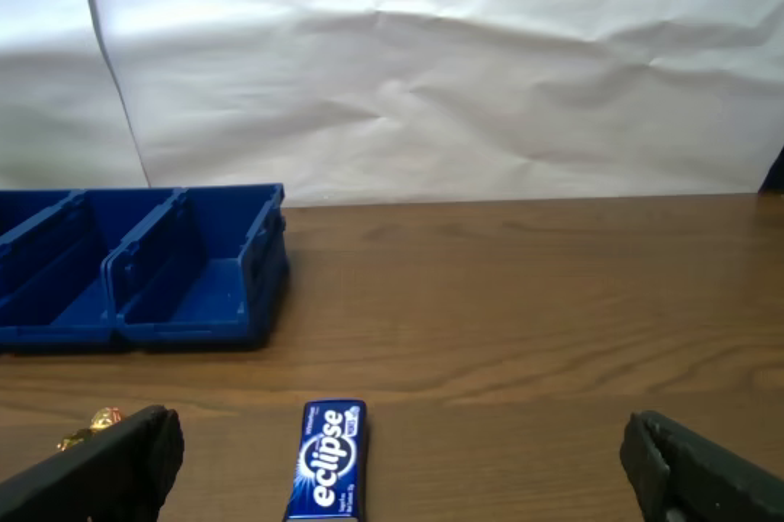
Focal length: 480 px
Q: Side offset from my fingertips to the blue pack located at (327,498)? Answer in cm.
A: 4.3 cm left
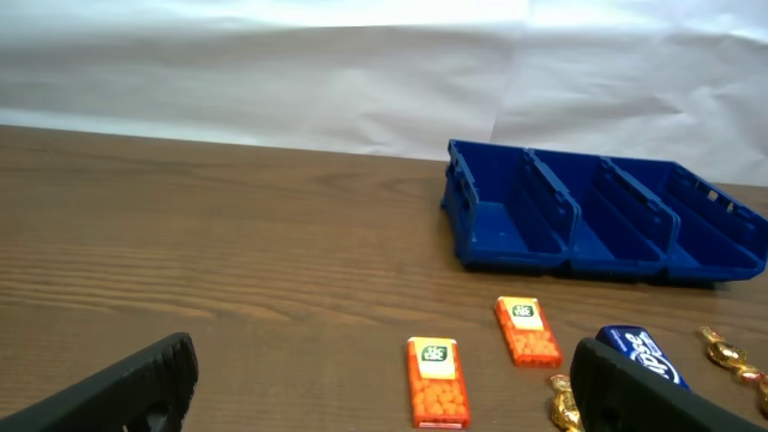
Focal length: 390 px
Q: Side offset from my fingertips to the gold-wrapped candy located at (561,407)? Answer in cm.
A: 12.0 cm right
